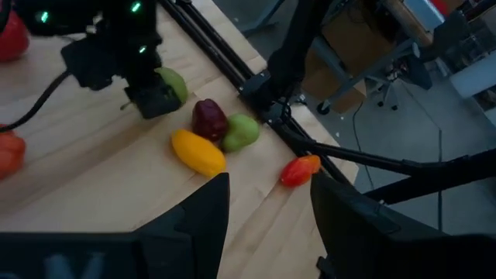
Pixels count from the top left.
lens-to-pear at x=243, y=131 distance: 509 millimeters
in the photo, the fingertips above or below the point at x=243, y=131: below
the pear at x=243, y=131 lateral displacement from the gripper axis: 24 millimeters left
